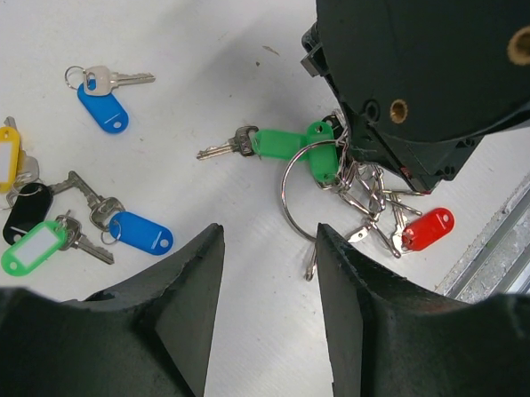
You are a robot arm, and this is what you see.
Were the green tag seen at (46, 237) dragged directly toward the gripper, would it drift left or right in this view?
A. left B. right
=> B
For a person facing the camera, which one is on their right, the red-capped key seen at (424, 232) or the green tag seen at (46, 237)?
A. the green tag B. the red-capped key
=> A
